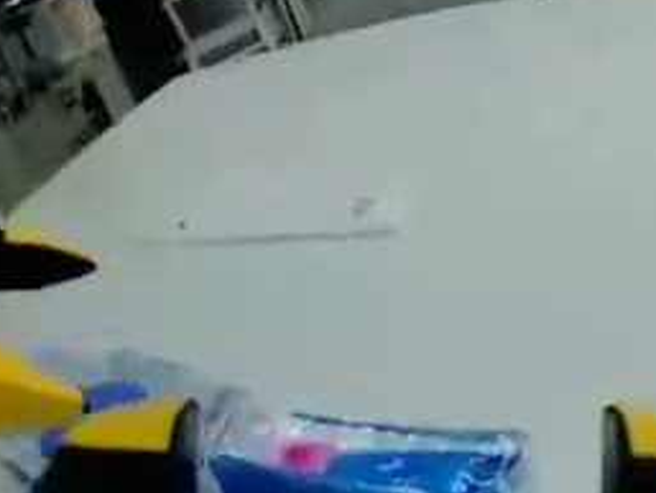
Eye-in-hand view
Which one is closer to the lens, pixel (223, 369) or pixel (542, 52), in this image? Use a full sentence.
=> In this photo, of pixel (223, 369) and pixel (542, 52), the one closer to the camera is pixel (223, 369).
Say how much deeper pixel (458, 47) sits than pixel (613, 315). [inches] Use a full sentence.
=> Relative to the camera, pixel (458, 47) is deeper than pixel (613, 315) by 16.1 inches.
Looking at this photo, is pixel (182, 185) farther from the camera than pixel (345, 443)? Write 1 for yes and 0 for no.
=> 1
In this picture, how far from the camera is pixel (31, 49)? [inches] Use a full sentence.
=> The camera's distance to pixel (31, 49) comes out to 190.8 inches.
